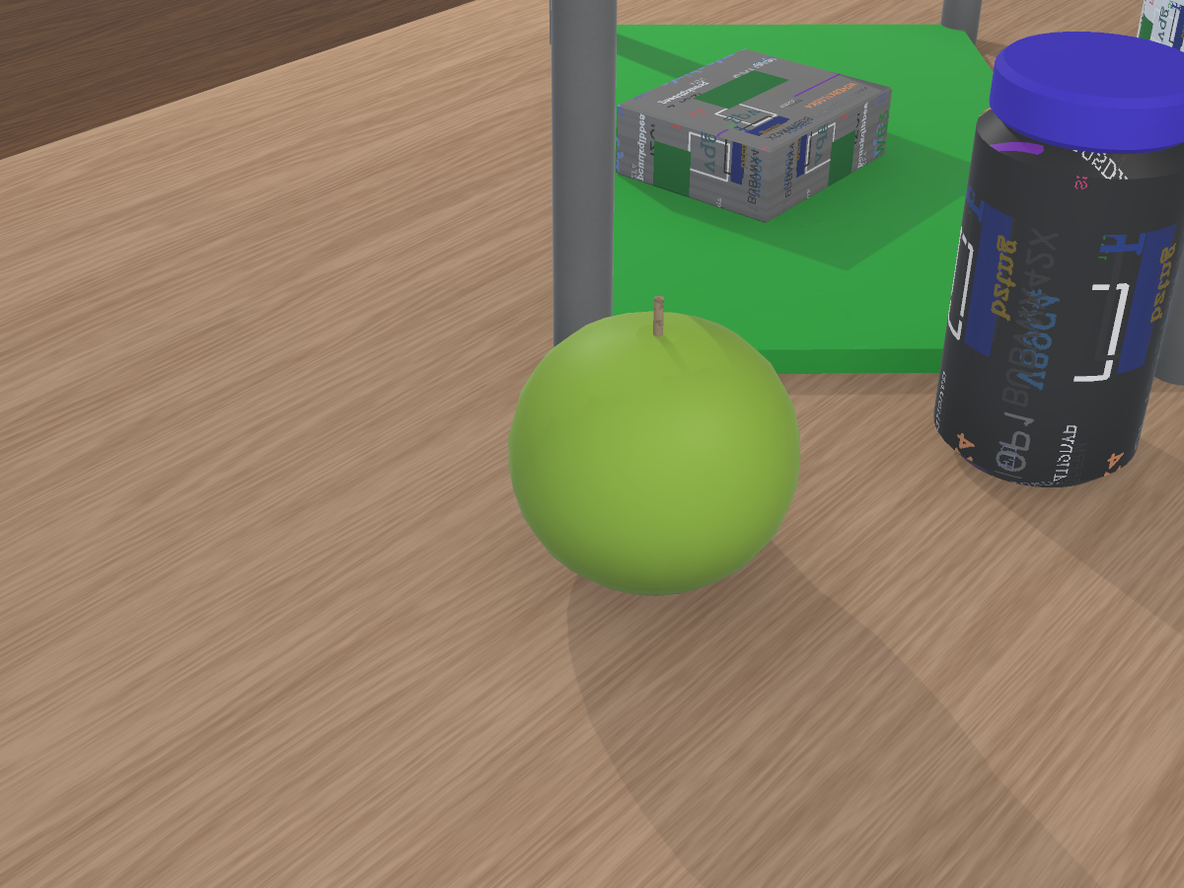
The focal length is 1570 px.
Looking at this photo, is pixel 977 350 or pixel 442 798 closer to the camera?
pixel 442 798

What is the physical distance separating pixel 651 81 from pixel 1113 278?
34.4 cm

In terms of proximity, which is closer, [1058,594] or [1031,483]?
[1058,594]

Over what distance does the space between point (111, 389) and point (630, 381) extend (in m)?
0.206

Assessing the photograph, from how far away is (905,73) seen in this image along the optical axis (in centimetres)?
73.2

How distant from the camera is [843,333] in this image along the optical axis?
20.55 inches

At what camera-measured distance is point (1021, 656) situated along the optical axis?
15.74 inches

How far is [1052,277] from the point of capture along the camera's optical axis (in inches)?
16.61

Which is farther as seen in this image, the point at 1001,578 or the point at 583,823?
the point at 1001,578

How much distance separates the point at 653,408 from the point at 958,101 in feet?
1.264

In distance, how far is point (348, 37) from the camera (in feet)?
9.394

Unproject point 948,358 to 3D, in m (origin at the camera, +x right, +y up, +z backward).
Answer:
(0.105, 0.025, -0.464)

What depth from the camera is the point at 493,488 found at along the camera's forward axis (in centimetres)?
46.1

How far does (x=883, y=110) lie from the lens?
63.4cm

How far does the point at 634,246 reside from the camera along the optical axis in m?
0.576

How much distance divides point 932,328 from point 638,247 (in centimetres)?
11.4

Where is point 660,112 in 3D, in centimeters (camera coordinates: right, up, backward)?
(2.6, 12.8, -60.8)
